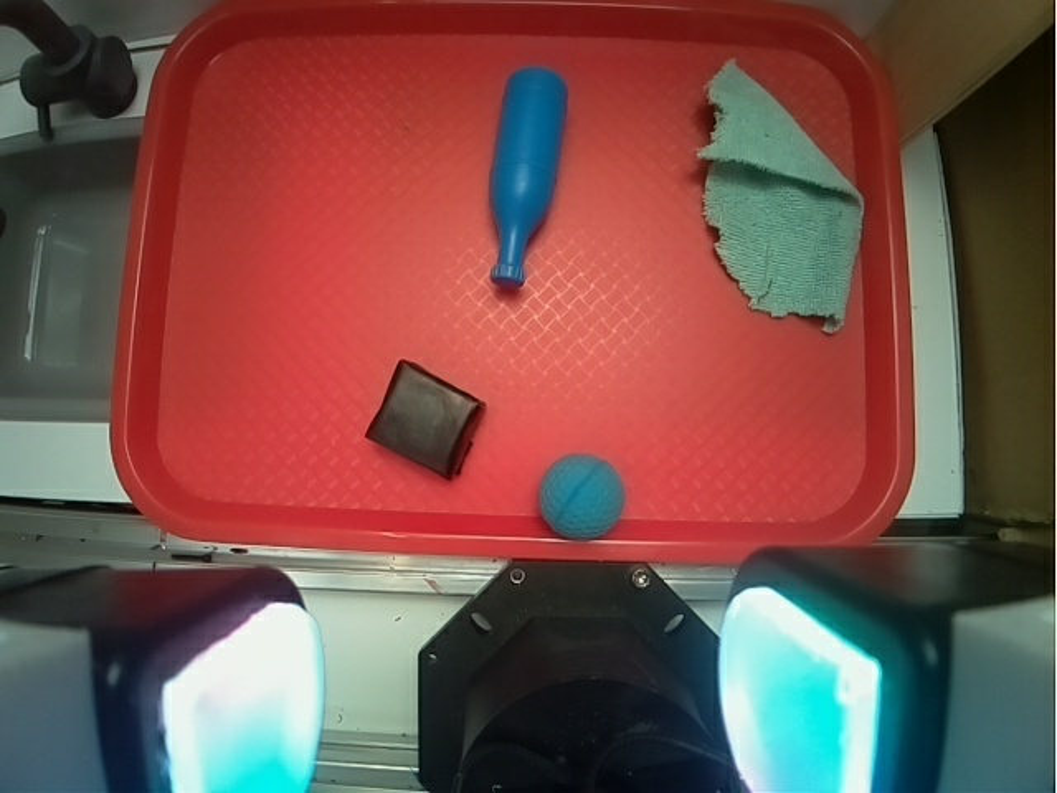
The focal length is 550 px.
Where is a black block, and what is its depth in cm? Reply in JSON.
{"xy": [425, 418], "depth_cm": 25.9}
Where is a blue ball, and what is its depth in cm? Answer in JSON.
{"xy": [582, 498], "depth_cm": 25.4}
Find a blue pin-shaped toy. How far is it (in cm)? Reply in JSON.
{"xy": [529, 170], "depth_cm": 26.8}
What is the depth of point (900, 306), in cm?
27.2
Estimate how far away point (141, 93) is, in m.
0.30
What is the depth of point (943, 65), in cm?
24.5
